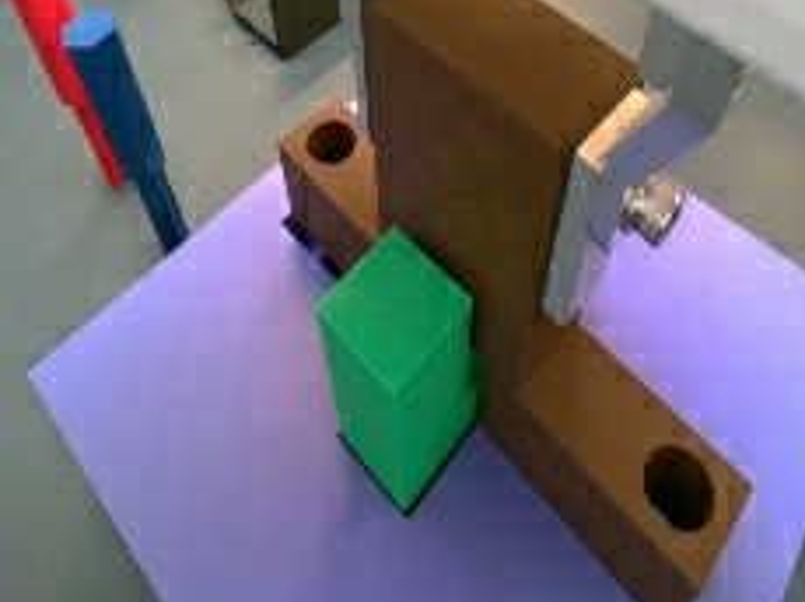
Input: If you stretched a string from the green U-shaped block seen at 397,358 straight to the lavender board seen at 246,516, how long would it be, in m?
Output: approx 0.074 m
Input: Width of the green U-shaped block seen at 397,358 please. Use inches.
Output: Close to 2.4 in.
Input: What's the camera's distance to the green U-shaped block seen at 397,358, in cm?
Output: It's about 14.0 cm away.
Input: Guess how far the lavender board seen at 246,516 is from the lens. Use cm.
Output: Its depth is about 17.5 cm.
